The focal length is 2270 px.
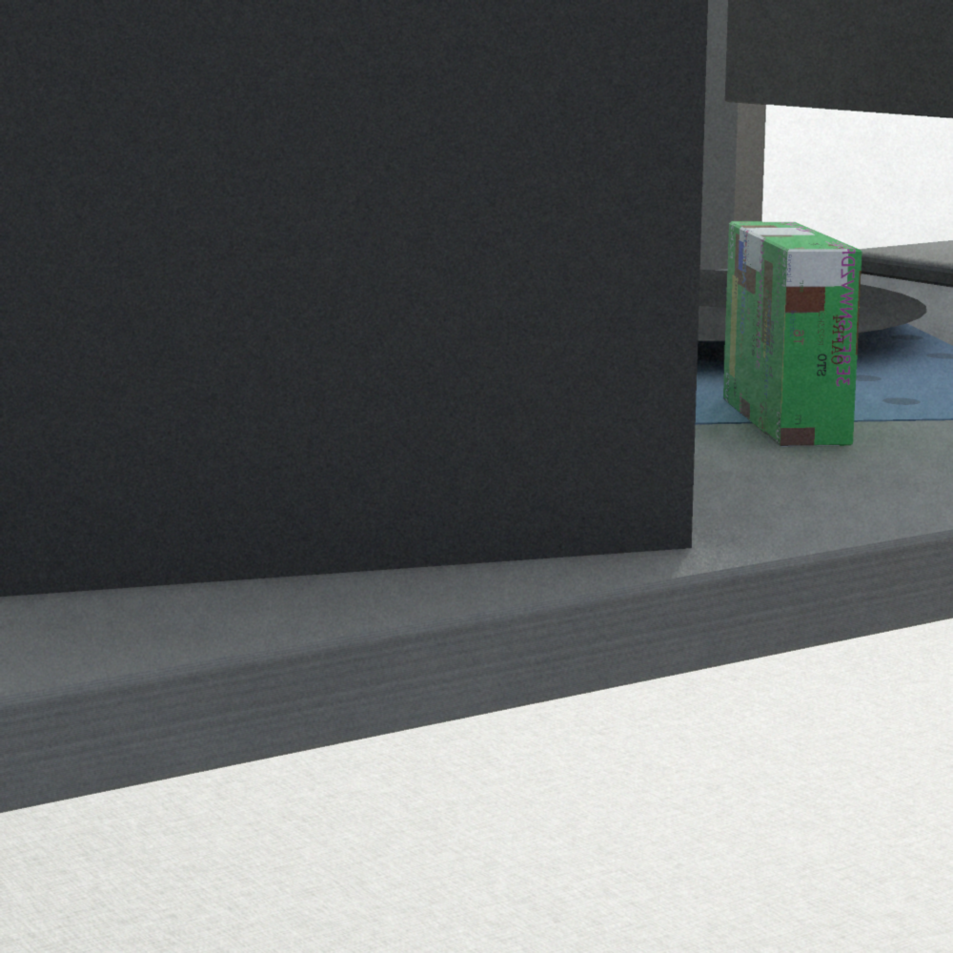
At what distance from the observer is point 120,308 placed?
2.014ft

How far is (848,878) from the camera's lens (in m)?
2.217

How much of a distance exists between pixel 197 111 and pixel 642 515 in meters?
0.177

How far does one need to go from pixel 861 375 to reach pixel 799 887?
4.286ft

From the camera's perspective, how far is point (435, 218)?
0.635 metres

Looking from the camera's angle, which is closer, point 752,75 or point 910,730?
point 752,75

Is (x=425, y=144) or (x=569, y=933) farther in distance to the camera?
(x=569, y=933)

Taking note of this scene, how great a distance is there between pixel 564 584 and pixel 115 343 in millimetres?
142

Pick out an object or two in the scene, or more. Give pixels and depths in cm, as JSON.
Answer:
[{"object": "box", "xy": [792, 332], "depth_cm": 81.6}]

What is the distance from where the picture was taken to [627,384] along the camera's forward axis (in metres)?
0.662

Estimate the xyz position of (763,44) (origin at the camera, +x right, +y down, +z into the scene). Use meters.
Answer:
(0.184, -0.277, 1.456)

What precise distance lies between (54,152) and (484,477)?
0.502 ft

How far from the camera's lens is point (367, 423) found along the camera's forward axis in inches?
25.25

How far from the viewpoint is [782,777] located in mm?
2493

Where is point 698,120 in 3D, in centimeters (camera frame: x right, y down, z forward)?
(6.4, -10.2, 65.1)

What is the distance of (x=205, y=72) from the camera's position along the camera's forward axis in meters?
0.607

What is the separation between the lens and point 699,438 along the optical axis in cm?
84.2

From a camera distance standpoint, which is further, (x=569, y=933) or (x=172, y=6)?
(x=569, y=933)
